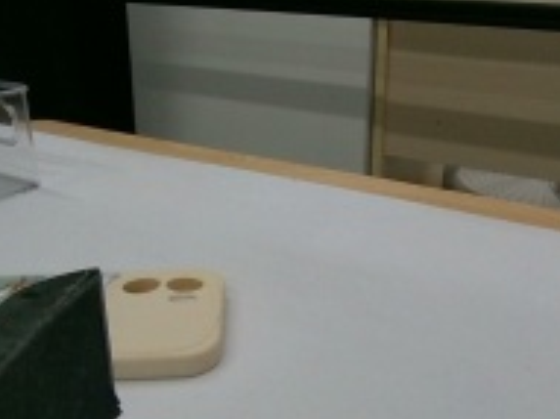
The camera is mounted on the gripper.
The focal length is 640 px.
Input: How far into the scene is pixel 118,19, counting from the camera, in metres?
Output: Looks like 1.62 m.
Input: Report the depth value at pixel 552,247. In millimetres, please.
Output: It's about 379 mm away.
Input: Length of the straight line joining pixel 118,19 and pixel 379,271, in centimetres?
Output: Around 143 cm.
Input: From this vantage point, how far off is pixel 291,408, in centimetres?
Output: The depth is 25 cm.
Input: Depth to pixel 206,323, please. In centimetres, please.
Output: Estimated at 29 cm.
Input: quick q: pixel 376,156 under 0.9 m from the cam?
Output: nope
